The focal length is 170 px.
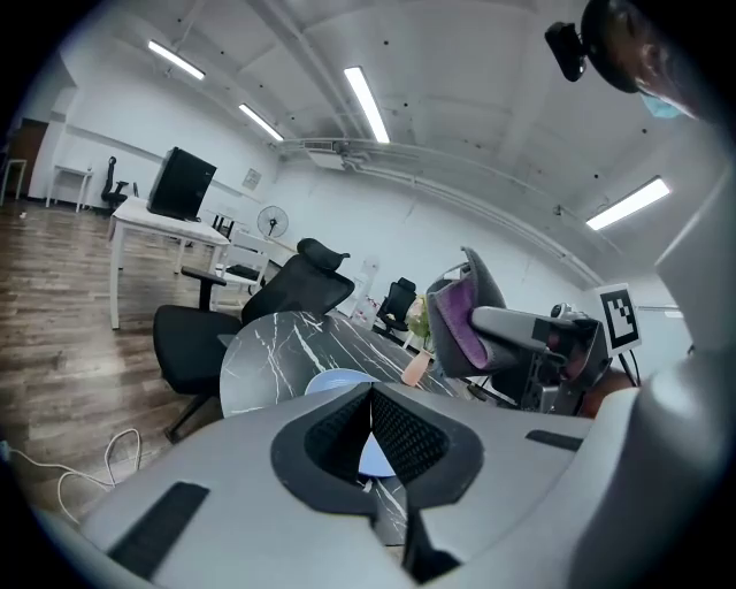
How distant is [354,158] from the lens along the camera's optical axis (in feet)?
9.683

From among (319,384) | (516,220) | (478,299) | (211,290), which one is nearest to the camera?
(478,299)

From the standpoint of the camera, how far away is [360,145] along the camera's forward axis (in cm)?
284.4

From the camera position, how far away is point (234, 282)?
1.287 m

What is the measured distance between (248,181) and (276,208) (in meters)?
1.438

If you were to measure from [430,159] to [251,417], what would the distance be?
382.3 centimetres

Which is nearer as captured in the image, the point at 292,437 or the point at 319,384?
the point at 292,437

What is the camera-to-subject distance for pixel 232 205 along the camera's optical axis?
3.600 metres

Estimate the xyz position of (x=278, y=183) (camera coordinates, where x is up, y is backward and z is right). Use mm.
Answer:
(3273, -4176, -2536)

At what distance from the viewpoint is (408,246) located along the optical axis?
3.061m

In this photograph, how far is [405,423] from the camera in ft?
0.243

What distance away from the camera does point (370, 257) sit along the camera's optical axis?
322.5cm

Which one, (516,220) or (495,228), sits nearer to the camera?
(516,220)

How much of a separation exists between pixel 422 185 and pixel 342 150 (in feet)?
6.150

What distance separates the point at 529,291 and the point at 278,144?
657.6 centimetres

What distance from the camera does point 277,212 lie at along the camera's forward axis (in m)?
3.618

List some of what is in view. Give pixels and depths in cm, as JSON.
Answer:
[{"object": "plate", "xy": [339, 381], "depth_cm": 37.7}, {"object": "cloth", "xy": [467, 318], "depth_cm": 16.4}]

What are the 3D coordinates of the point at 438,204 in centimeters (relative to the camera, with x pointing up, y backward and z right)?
(174.6, -290.7, 134.8)
